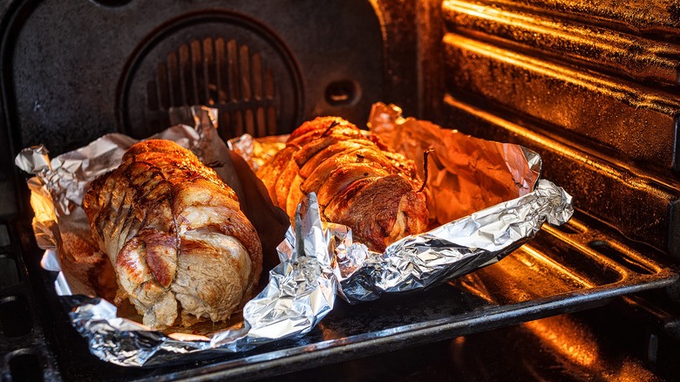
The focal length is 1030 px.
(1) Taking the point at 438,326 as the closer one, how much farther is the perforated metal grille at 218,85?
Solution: 29.5 centimetres
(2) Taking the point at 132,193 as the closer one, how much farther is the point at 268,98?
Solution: 23.3 centimetres
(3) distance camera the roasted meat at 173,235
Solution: 78.5 centimetres
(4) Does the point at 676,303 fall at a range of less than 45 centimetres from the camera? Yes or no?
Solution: No
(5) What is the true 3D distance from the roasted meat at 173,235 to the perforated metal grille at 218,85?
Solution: 30.5 centimetres
